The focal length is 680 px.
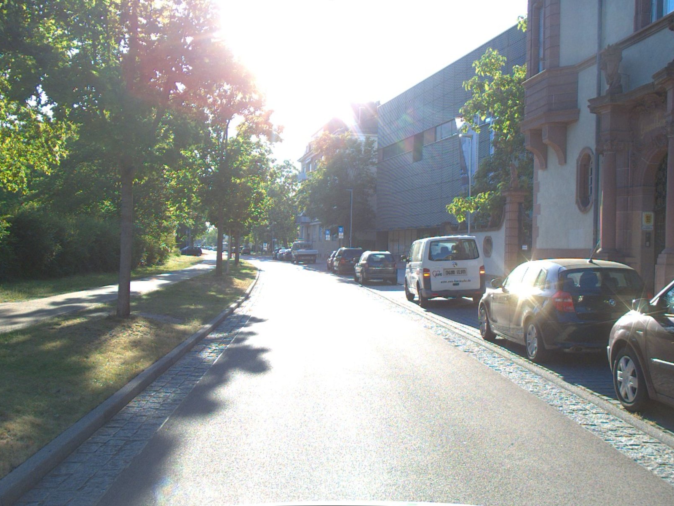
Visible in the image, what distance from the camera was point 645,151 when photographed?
1715 cm

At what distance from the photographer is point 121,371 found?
7645 mm

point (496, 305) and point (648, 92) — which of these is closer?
point (496, 305)

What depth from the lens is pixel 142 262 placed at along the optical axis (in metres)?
37.8

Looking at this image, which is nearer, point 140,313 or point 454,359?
point 454,359

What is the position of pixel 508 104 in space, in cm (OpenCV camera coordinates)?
(829, -682, 3295)

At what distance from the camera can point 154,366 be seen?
822 centimetres

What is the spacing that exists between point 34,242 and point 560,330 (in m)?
17.4

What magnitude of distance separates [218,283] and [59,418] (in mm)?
20227

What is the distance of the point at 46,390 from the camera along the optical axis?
6.58m

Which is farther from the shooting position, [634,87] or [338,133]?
[338,133]

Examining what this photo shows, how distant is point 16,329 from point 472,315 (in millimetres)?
10335

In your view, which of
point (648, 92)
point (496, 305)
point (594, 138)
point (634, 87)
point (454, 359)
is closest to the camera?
point (454, 359)

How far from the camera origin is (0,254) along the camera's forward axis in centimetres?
1899

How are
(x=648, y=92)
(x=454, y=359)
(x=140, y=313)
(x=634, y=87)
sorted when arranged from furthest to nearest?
(x=634, y=87) > (x=648, y=92) > (x=140, y=313) > (x=454, y=359)

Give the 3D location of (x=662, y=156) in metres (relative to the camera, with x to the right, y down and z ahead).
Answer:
(8.09, -2.29, 16.98)

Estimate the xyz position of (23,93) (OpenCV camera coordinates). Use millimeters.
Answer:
(-4777, -2316, 10290)

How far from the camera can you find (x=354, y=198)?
69008 mm

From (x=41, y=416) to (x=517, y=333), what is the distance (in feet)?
23.9

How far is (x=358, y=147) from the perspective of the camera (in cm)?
6954

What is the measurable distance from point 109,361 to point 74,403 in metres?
2.42

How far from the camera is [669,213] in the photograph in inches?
590

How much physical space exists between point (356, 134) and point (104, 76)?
217 feet
